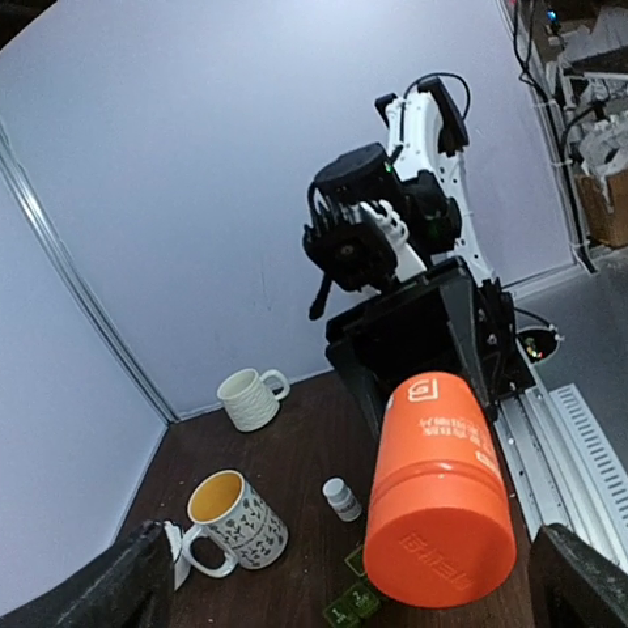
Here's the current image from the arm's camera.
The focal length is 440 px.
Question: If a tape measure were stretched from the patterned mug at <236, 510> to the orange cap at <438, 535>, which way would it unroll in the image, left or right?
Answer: right

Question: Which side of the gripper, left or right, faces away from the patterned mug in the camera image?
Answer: right

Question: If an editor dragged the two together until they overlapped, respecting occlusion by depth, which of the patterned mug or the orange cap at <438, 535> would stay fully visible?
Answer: the orange cap

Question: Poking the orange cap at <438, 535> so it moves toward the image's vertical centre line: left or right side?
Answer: right

